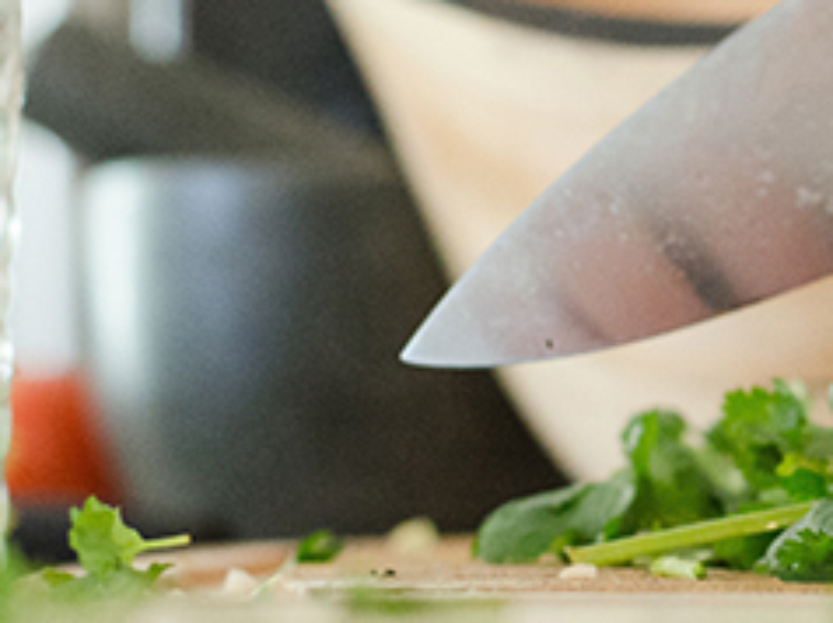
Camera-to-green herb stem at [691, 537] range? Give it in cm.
41.0 cm

